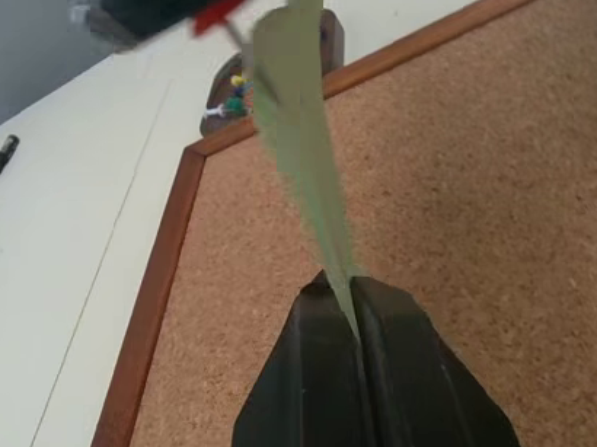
How far back from the lens is pixel <366, 280> (cm)? Tell me briefly. Answer: That's 9.0 cm.
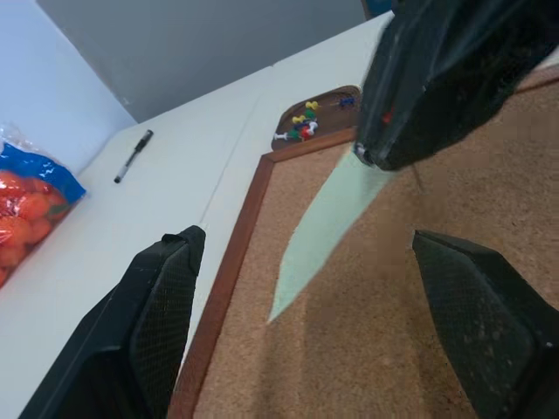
How far back from the lens is pixel <239, 390> (cm)? Tell me briefly. Answer: That's 16.8 cm.
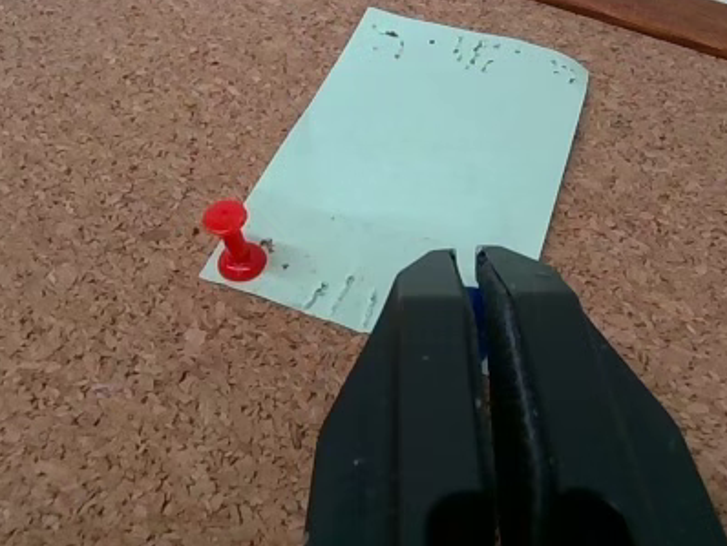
How far back from the lens is pixel <15, 457> (cm)? Tell me briefly. Answer: That's 9.9 cm.
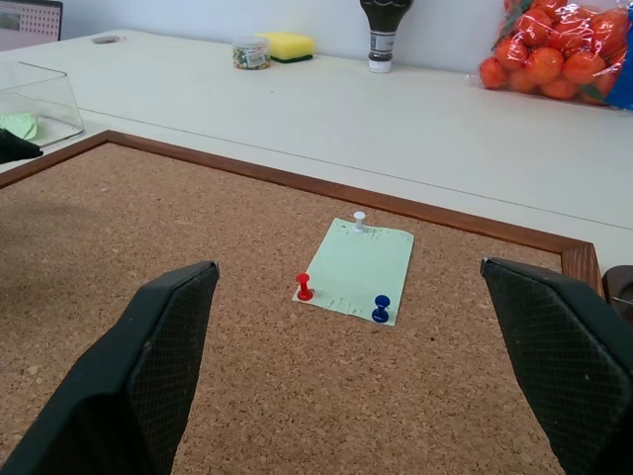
How far back from the lens is the green note located at <362, 268> (cm)? Tell me briefly. Answer: That's 20.8 cm.
